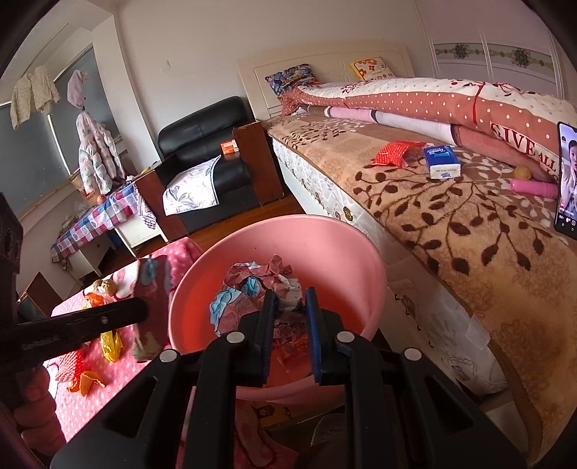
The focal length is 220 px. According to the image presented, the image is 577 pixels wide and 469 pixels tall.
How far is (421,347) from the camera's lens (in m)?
0.323

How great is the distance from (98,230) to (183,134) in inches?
41.03

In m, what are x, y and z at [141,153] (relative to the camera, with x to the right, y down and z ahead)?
(-1.352, -0.775, 1.599)

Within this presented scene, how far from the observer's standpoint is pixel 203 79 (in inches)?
58.01

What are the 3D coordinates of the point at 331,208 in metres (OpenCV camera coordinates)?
(0.118, -0.084, 0.619)

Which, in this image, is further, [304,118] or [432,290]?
[304,118]

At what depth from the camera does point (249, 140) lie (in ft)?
4.014

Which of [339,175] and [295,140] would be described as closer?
[339,175]

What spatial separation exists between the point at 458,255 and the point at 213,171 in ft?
4.438

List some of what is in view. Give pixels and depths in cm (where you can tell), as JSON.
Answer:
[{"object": "red packet", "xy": [392, 152], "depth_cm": 34.2}, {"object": "bed", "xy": [468, 224], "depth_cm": 20.2}, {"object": "pink bin", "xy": [346, 252], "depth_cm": 25.8}, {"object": "blue tissue pack", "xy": [441, 162], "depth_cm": 26.8}, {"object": "phone", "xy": [566, 180]}]

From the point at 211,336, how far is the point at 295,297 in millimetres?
176

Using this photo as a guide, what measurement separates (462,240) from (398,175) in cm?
17.6

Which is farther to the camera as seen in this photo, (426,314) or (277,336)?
(426,314)

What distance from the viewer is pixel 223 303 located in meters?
0.146

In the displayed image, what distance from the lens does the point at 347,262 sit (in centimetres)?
26.2

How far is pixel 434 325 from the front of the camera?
26.3cm

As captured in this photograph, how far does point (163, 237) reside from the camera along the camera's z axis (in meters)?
1.480

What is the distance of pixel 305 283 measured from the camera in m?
0.336
